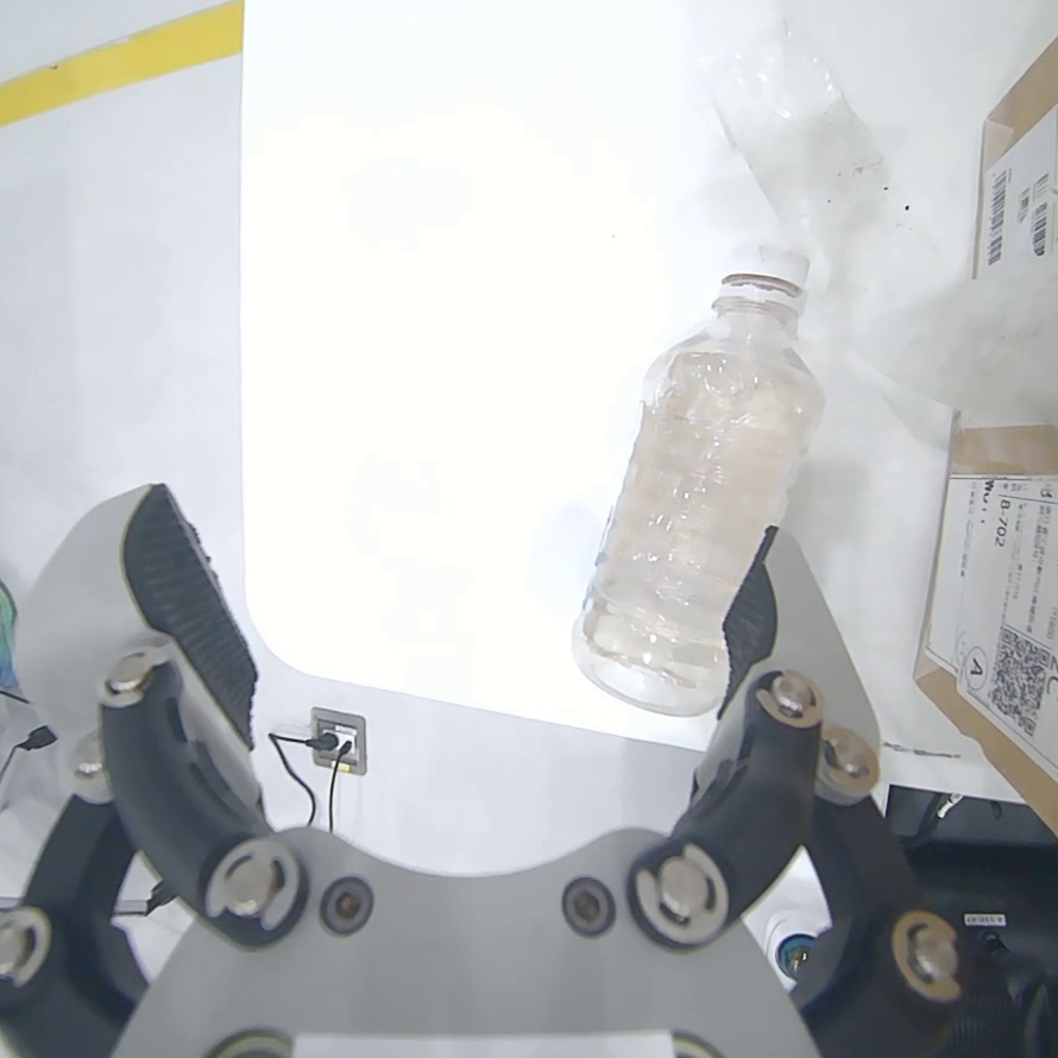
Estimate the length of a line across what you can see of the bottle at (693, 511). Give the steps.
True span ~ 17.8 cm
Edges: (628, 700), (784, 251)
Span in the image = sqrt((784 - 628)**2 + (700 - 251)**2) = 475 px
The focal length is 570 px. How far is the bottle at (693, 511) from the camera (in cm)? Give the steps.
Distance = focal length * true span / span in the image = 570 * 17.8 / 475 = 21.4 cm
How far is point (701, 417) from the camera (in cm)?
20.3
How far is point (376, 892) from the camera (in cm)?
6.2
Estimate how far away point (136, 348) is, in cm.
111.1
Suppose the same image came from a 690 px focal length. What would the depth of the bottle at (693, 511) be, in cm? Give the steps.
Distance = focal length * true span / span in the image = 690 * 17.8 / 475 = 25.9 cm
